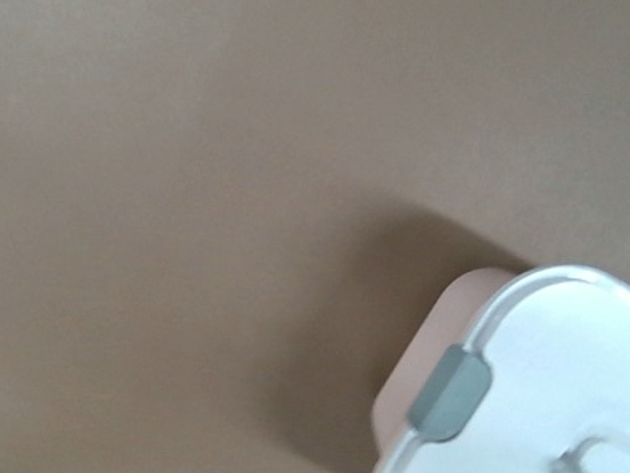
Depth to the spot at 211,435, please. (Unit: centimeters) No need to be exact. Somewhere near 56 centimeters.
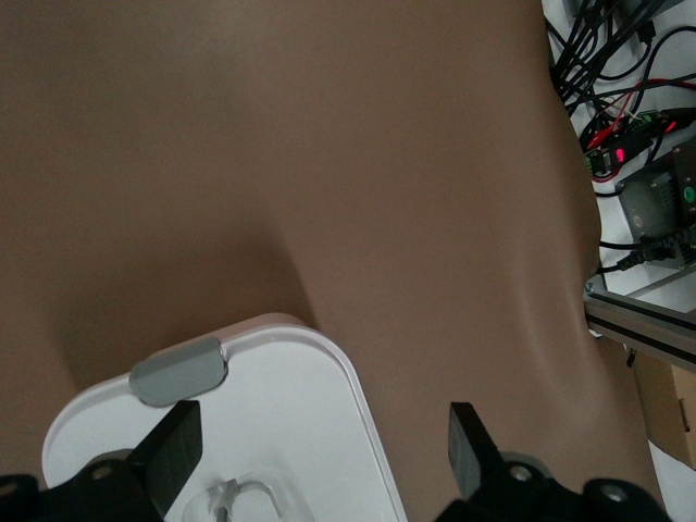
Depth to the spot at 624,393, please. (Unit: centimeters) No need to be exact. Somewhere near 56 centimeters.
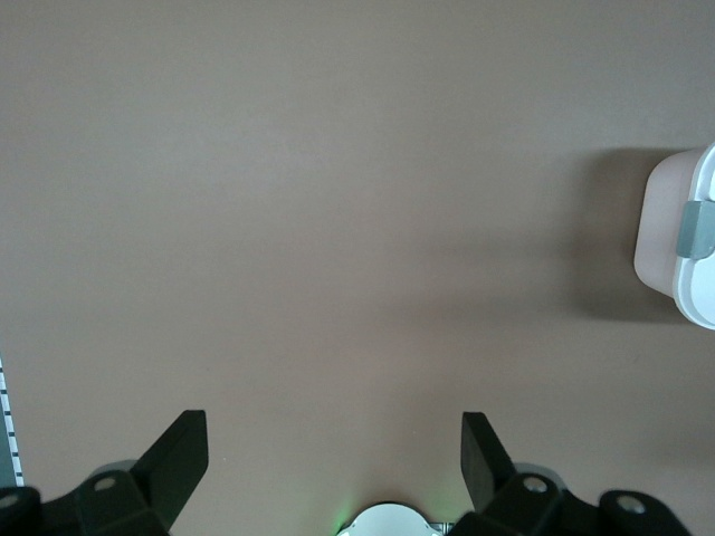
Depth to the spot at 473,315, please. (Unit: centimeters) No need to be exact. Somewhere near 66 centimeters.
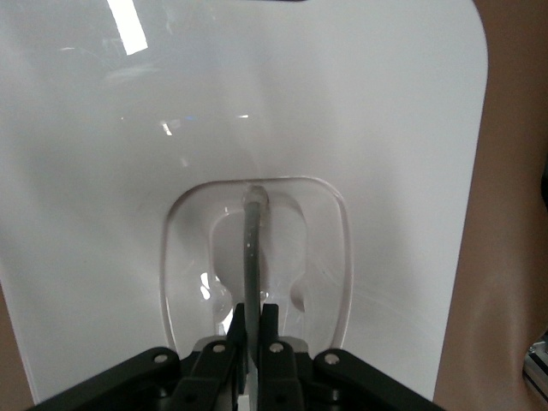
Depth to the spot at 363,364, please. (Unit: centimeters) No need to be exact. Somewhere near 11 centimeters.
